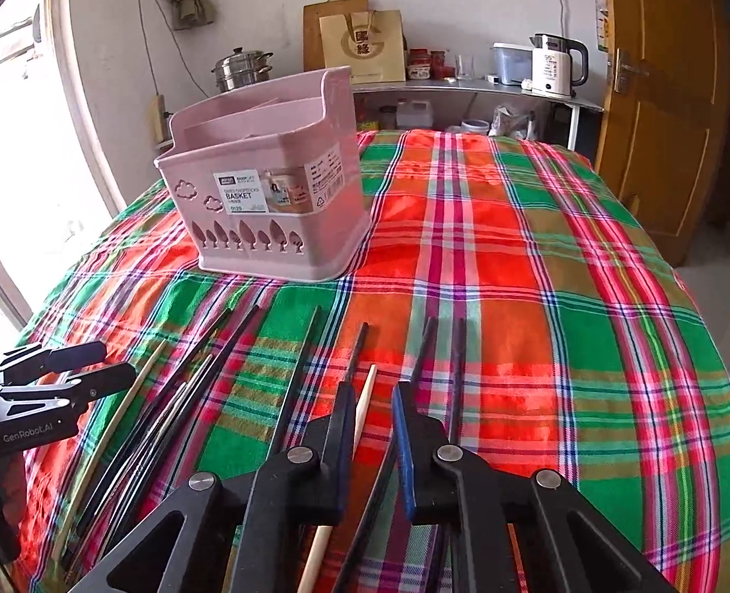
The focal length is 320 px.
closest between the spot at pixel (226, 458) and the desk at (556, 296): spot at pixel (226, 458)
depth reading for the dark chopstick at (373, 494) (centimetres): 12.2
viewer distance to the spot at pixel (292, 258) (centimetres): 22.6
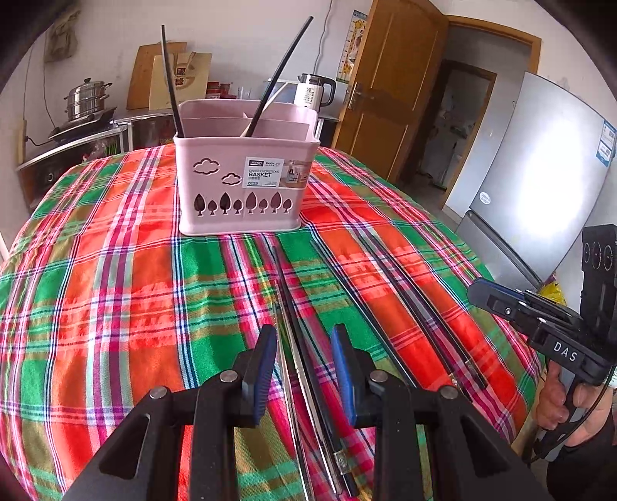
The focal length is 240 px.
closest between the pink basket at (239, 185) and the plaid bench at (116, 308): plaid bench
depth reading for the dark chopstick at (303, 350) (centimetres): 17.4
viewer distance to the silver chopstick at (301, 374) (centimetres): 15.9
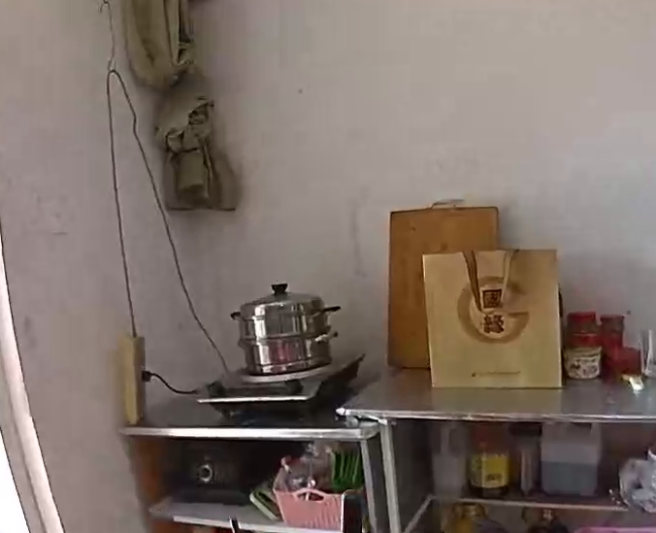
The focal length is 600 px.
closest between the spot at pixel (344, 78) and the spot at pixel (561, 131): spot at pixel (561, 131)
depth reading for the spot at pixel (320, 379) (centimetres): 139.7
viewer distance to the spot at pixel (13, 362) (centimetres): 129.1
